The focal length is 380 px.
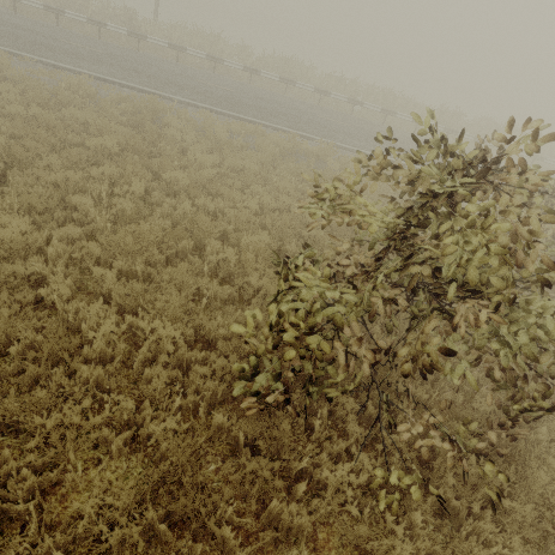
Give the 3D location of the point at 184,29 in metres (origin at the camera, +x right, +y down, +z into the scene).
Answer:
(-6.07, -16.49, 25.39)

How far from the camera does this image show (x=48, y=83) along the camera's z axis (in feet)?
42.5

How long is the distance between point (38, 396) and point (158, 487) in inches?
57.0

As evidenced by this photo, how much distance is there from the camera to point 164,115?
43.4 ft

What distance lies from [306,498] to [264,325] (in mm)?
2427

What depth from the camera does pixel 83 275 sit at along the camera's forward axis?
628 cm

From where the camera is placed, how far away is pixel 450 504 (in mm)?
4298

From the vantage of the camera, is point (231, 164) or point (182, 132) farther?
point (182, 132)

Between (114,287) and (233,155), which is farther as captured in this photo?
(233,155)

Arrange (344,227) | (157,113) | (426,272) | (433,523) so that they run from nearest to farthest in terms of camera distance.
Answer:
(426,272) → (433,523) → (344,227) → (157,113)

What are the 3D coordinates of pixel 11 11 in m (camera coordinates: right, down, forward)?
(-13.96, -14.18, 21.22)

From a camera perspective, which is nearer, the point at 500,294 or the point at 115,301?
the point at 500,294

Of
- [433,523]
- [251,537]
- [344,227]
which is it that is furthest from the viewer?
[344,227]

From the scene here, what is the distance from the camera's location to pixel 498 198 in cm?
340

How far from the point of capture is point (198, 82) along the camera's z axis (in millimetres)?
17501

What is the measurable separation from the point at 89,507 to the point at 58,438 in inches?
34.1

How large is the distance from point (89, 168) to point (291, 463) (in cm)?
730

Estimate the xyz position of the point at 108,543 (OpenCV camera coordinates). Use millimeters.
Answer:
(-1351, 2158, 3394)

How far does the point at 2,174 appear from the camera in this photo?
8183mm

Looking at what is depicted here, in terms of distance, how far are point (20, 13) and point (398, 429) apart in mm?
27612

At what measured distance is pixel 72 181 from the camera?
770cm
